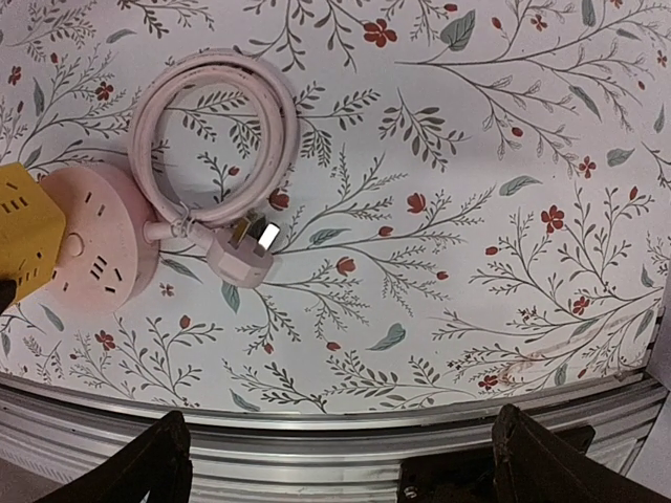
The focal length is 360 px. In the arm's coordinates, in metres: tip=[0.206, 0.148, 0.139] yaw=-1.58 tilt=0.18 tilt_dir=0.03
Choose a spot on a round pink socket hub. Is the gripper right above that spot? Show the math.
Round pink socket hub: pixel (108, 262)
Going straight down, the gripper lands at: (340, 281)
Gap right in the image ≈ -0.140 m
Gap up in the image ≈ 0.023 m
Image right, in the arm's axes = (cos(yaw), sin(yaw)) = (cos(-1.58), sin(-1.58)) = (-0.009, -1.000)
Image up, in the arm's axes = (-sin(yaw), cos(yaw)) = (1.000, -0.009)
Move = gap right × image right + gap up × image up = -0.140 × (-0.009, -1.000) + 0.023 × (1.000, -0.009) = (0.024, 0.140) m
Goal = tip + move = (0.206, 0.148) + (0.024, 0.140) = (0.230, 0.288) m
Distance to move = √(0.024² + 0.140²) = 0.142 m
Lined up (within 0.02 m)? 0.142 ≥ 0.02, so no
